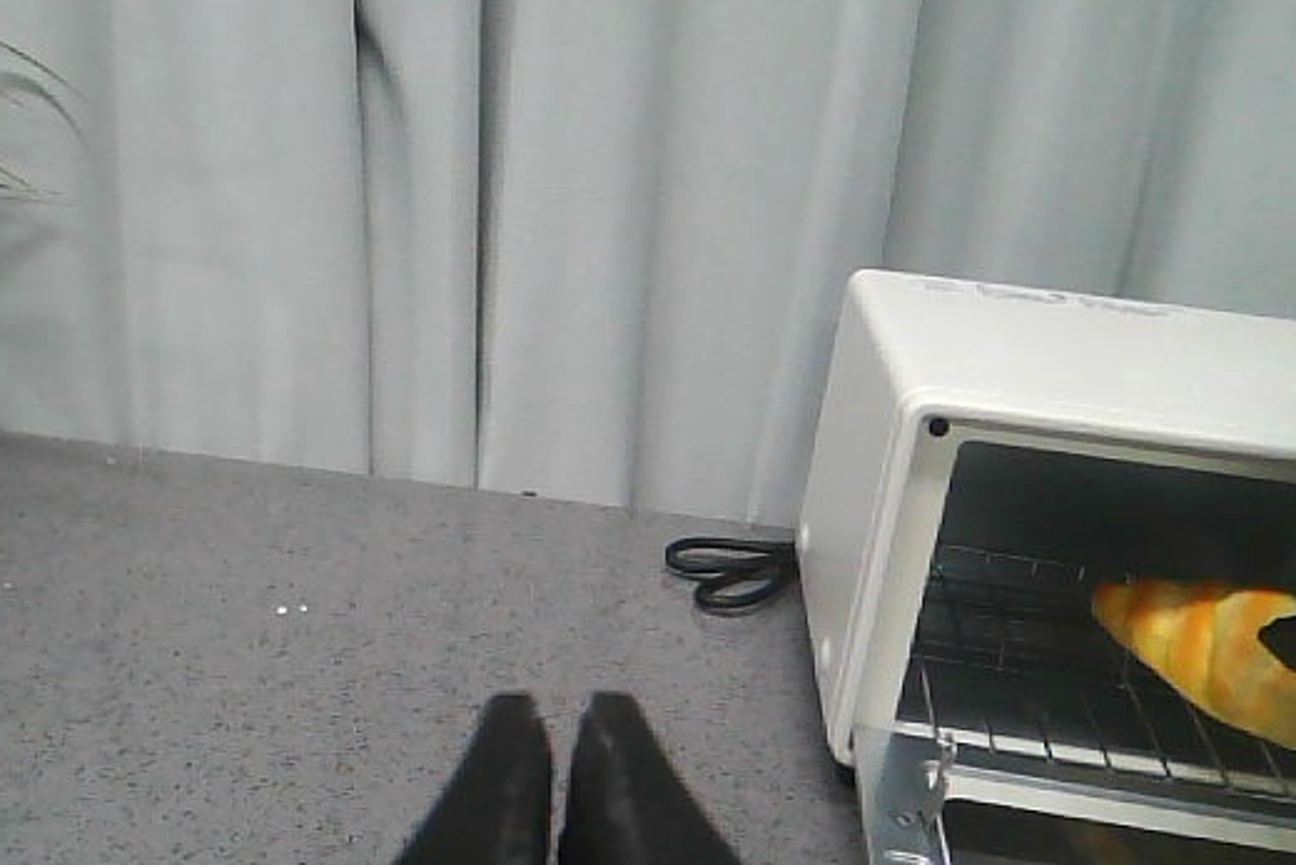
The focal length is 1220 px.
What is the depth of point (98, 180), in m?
0.773
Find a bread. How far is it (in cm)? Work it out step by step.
Position in the image: (1195, 631)
Endpoints: (1213, 714), (1263, 592)
Apparent size = √((1263 − 1213)² + (714 − 592)²) = 132 px
True size ≈ 5.4 cm
Distance = focal length × true size / apparent size = 1220 × 5.4 / 132 = 49.9 cm
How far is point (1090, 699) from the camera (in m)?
0.590
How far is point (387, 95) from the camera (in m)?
0.747
